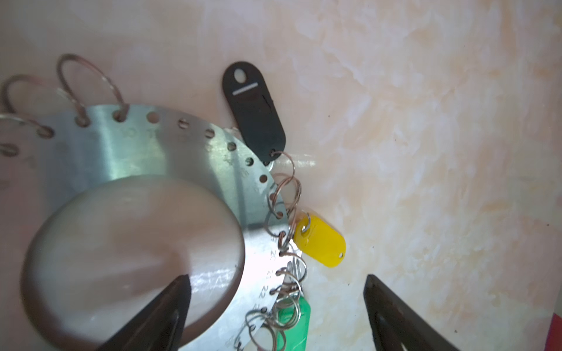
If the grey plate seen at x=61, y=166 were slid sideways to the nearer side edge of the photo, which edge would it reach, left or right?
left

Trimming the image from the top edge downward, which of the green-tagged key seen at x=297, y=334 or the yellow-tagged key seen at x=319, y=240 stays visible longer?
the green-tagged key

